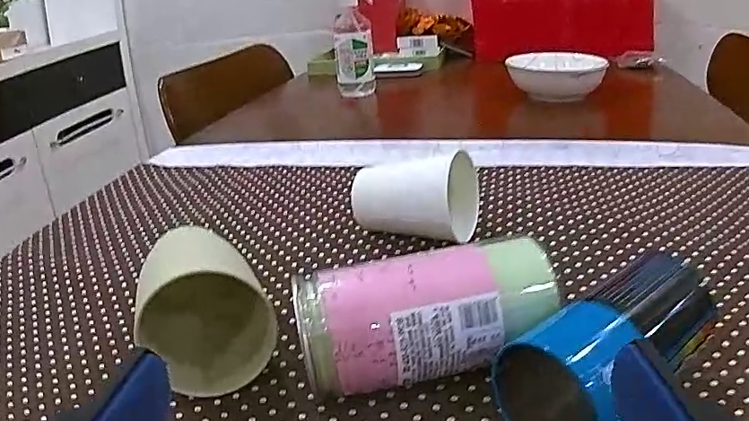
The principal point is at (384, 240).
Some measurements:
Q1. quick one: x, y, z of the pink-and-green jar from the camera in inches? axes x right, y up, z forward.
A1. (0.7, -2.2, 10.4)

